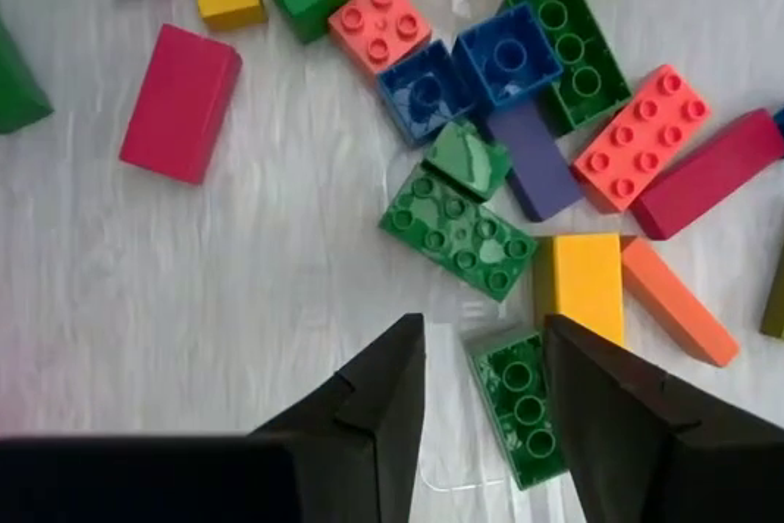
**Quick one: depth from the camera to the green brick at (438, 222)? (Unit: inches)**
Around 8.0 in.

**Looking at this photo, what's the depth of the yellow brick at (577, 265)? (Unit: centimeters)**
It's about 19.9 cm away.

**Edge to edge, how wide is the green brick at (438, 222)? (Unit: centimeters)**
roughly 2.9 cm

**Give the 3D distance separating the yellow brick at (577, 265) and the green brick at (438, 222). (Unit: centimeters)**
It comes to 6.1 cm.

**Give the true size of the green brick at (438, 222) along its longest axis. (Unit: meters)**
I'd put the green brick at (438, 222) at 0.063 m.

